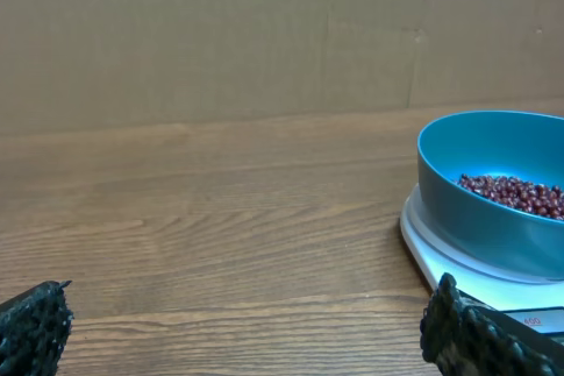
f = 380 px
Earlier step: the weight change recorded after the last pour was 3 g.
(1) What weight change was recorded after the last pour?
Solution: The recorded weight change was 3 g.
(2) Is the target, the bowl at (x=520, y=221), left or right of where the fingers are?
Solution: right
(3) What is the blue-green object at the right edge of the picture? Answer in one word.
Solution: Bowl
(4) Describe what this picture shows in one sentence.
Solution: A blue-green bowl of small dark red beans sits on a white scale at the right of a wooden table, with two dark gripper fingers in the lower corners.
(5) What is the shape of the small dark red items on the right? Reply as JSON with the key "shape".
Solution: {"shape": "round"}
